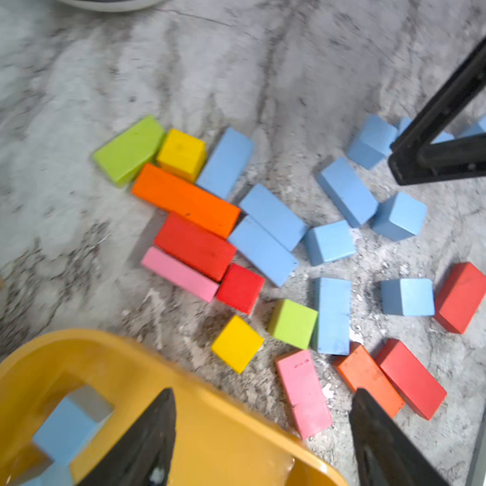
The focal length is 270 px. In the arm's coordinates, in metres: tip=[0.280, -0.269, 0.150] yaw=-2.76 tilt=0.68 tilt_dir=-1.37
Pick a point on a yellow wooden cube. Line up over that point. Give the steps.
Yellow wooden cube: at (238, 341)
Where the gripper would land: (237, 350)
Error right in the picture ≈ 0.001 m
Error up in the picture ≈ 0.006 m
Picture right, in the arm's axes = (cos(yaw), sin(yaw)) = (cos(-2.76), sin(-2.76)) = (-0.928, -0.372)
Picture up, in the arm's axes = (-sin(yaw), cos(yaw)) = (0.372, -0.928)
Move = error right × picture right + error up × picture up = 0.001 × (-0.928, -0.372) + 0.006 × (0.372, -0.928) = (0.001, -0.006) m
Goal = tip + move = (0.280, -0.269) + (0.001, -0.006) = (0.281, -0.275) m
Distance to move = √(0.001² + (-0.006)²) = 0.006 m
Lined up to begin with (within 0.02 m)? 0.006 < 0.02, so yes
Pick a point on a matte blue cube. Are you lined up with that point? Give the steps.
Matte blue cube: at (400, 216)
Where the gripper would land: (237, 350)
Error right in the picture ≈ 0.142 m
Error up in the picture ≈ 0.102 m
Picture right, in the arm's axes = (cos(yaw), sin(yaw)) = (cos(-2.76), sin(-2.76)) = (-0.928, -0.372)
Picture up, in the arm's axes = (-sin(yaw), cos(yaw)) = (0.372, -0.928)
Move = error right × picture right + error up × picture up = 0.142 × (-0.928, -0.372) + 0.102 × (0.372, -0.928) = (-0.094, -0.147) m
Goal = tip + move = (0.280, -0.269) + (-0.094, -0.147) = (0.186, -0.416) m
Distance to move = √((-0.094)² + (-0.147)²) = 0.174 m
Lined up (within 0.02 m)? 0.174 ≥ 0.02, so no
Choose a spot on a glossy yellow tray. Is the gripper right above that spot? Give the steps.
Glossy yellow tray: at (233, 448)
Where the gripper would land: (237, 350)
Error right in the picture ≈ -0.001 m
Error up in the picture ≈ -0.072 m
Picture right, in the arm's axes = (cos(yaw), sin(yaw)) = (cos(-2.76), sin(-2.76)) = (-0.928, -0.372)
Picture up, in the arm's axes = (-sin(yaw), cos(yaw)) = (0.372, -0.928)
Move = error right × picture right + error up × picture up = -0.001 × (-0.928, -0.372) + (-0.072) × (0.372, -0.928) = (-0.026, 0.067) m
Goal = tip + move = (0.280, -0.269) + (-0.026, 0.067) = (0.254, -0.202) m
Distance to move = √((-0.026)² + 0.067²) = 0.072 m
Lined up (within 0.02 m)? 0.072 ≥ 0.02, so no
